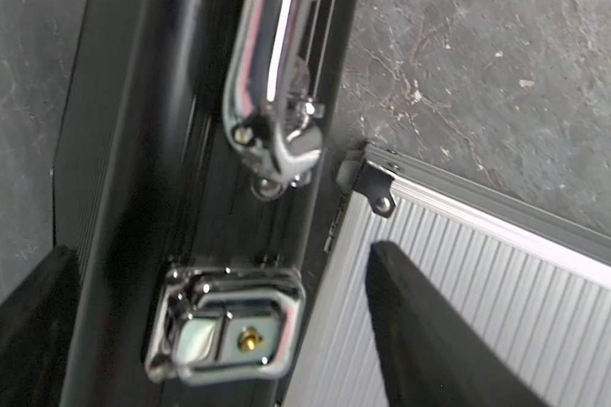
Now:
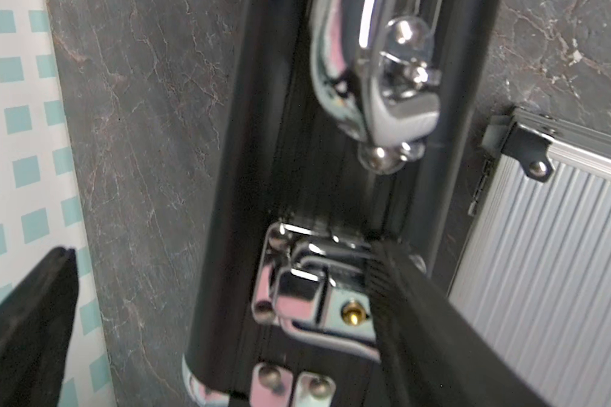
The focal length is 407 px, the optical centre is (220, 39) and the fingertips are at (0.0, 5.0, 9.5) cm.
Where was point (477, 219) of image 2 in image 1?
[331, 254]
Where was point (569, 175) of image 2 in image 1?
[408, 210]
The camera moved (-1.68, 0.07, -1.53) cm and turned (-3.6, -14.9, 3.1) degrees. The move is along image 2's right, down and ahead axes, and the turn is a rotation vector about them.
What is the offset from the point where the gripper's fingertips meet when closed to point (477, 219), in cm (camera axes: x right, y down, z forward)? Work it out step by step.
Same point in image 1: (331, 254)
Lens distortion: small
With the camera's turn undone = (331, 254) rotated by (3.6, 14.9, -3.1) degrees = (463, 235)
Parallax in y = 235 − 219 = 16 px
Pixels from centre = 235 − 39 = 196 px
Depth = (focal length × move down − pixels from centre × move ahead) / parallax = (407 × 0.07 − 196 × (-1.53)) / 16 = (28.49 − (-299.88)) / 16 = 328.37 / 16 = 20.5 cm
Right of the camera ≈ 12.9 cm
Down from the camera ≈ 8.5 cm
From the fingertips = (right, down, depth) − fingertips = (12.9, 8.5, 20.5) − (0.0, 5.0, 9.5) = (12.9, 3.5, 11.0) cm
Between the fingers? no
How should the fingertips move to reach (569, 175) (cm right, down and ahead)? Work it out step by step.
Same point in image 1: (408, 210)
Lens distortion: small, but non-square pixels can throw off triangulation
Estimated depth ≈ 17.6 cm
Right of the camera ≈ 15.1 cm
Down from the camera ≈ 5.6 cm
From the fingertips = (right, down, depth) − fingertips = (15.1, 5.6, 17.6) − (0.0, 5.0, 9.5) = (15.1, 0.6, 8.1) cm
Between the fingers? no
